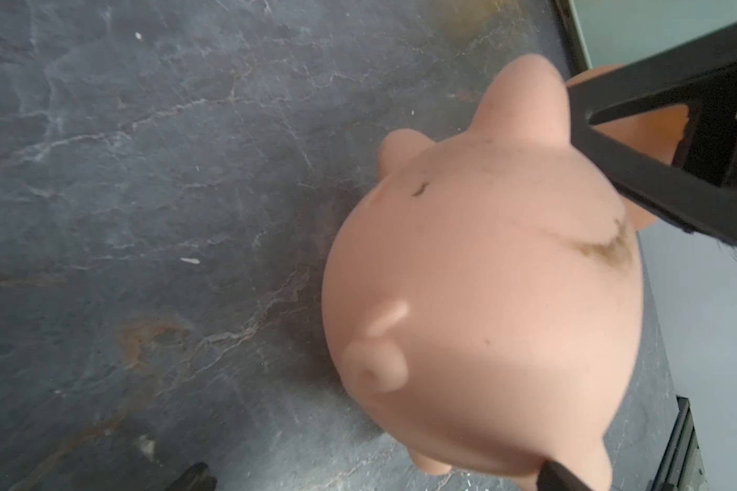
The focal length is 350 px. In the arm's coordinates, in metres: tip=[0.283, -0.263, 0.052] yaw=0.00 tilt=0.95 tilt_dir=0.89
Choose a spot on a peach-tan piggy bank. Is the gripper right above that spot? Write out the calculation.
Peach-tan piggy bank: at (484, 284)
Going straight down, the gripper lands at: (290, 438)
Offset right in the image: about 0.002 m
Offset up in the image: about 0.043 m
Image right, in the arm's axes = (cos(yaw), sin(yaw)) = (cos(0.00), sin(0.00)) = (1.000, 0.000)
Image up, in the arm's axes = (-sin(yaw), cos(yaw)) = (0.000, 1.000)
Move = offset right * image right + offset up * image up = 0.002 * (1.000, 0.000) + 0.043 * (0.000, 1.000) = (0.002, 0.043) m
Goal = tip + move = (0.283, -0.263) + (0.002, 0.043) = (0.285, -0.220) m
Distance to move = sqrt(0.002^2 + 0.043^2) = 0.043 m
Lined up (within 0.02 m)? 0.043 >= 0.02, so no
